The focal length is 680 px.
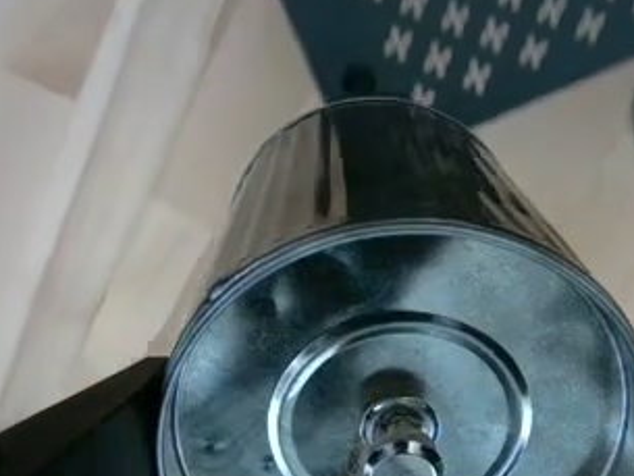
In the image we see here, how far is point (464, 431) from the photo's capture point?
0.10 metres

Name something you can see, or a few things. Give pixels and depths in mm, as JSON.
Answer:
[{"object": "silver tin", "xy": [398, 435], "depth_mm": 93}]

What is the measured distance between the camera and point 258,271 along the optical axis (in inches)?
3.53

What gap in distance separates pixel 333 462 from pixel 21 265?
0.27m

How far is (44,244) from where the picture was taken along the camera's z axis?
324mm

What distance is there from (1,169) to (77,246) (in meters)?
0.05

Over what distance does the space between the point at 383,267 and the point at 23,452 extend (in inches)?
1.95

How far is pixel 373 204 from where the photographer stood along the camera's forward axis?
0.10m

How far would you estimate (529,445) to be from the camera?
0.10 meters

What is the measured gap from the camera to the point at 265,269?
0.294 ft

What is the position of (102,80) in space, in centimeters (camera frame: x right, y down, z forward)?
(-9.6, -7.1, 30.9)

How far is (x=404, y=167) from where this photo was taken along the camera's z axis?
114mm

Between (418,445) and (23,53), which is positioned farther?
(23,53)

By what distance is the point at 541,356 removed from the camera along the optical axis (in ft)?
0.32

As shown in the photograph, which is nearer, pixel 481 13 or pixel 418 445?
pixel 418 445

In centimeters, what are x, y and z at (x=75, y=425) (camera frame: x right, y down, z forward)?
(-2.8, 2.2, 7.8)

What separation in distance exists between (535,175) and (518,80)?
152 mm

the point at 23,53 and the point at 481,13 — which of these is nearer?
the point at 481,13
